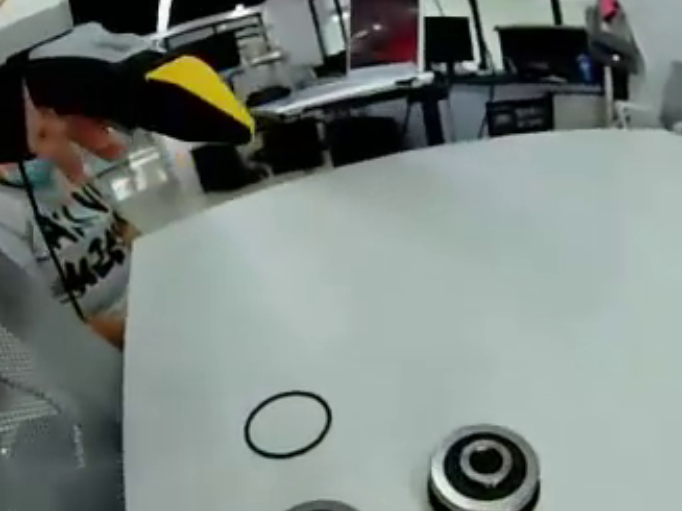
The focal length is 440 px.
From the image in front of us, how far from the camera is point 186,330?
0.965ft

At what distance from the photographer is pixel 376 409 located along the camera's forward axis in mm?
198

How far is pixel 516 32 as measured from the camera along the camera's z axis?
9.597 feet

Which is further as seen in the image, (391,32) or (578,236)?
(391,32)

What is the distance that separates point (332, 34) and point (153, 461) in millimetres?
5904

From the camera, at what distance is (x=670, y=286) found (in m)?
0.26

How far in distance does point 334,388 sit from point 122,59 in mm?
183

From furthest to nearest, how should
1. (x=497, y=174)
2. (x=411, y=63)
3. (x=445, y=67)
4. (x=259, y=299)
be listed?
(x=445, y=67) > (x=411, y=63) > (x=497, y=174) > (x=259, y=299)

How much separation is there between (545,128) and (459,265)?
2118 millimetres

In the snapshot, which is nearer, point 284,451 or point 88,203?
point 284,451

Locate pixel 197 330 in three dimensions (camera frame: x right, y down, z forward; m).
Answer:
(-0.100, 0.049, 0.292)

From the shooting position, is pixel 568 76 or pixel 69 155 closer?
pixel 69 155

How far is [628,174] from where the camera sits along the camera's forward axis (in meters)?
0.51

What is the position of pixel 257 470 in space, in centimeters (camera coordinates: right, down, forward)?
(-3.7, 9.3, 17.4)

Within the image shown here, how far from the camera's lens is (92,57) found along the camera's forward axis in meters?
0.15

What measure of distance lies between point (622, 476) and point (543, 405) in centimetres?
5.3

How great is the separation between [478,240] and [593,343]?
0.15 meters

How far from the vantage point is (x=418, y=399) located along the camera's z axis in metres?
0.20

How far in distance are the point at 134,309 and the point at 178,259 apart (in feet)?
0.30

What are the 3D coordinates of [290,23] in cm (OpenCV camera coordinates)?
(-58.3, -307.0, 516.1)

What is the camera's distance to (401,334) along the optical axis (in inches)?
9.84

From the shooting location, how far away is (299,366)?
0.780 ft

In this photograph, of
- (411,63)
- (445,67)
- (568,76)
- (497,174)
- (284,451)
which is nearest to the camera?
(284,451)
